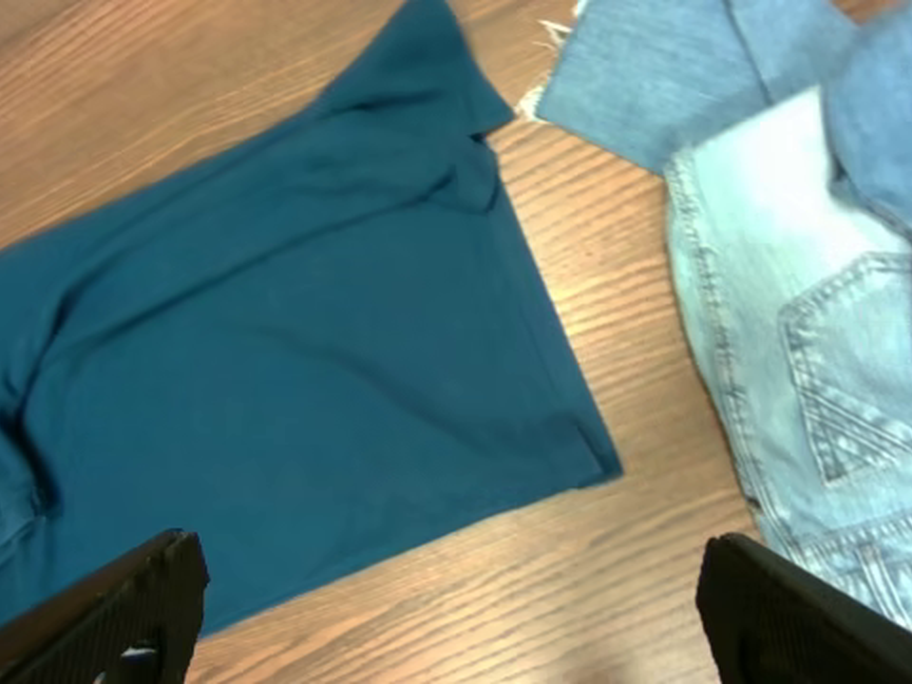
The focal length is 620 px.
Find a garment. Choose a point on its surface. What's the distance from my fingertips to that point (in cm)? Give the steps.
Where the fingertips would meet: at (449, 565), depth ≈ 9.5 cm
Garment: at (255, 363), depth ≈ 46.7 cm
Ahead = object depth - fingertip depth = 46.7 - 9.5 = 37.2 cm
Right of the fingertips ≈ -14.7 cm
Down from the fingertips ≈ -1.6 cm
Straight-line distance = √(ahead² + right² + down²) = √(37.2² + (-14.7)² + (-1.6)²) = 40.0 cm
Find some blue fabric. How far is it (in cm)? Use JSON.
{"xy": [673, 67], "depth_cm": 41.7}
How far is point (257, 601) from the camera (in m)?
0.46
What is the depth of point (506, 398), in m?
0.43
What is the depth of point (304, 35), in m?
0.47
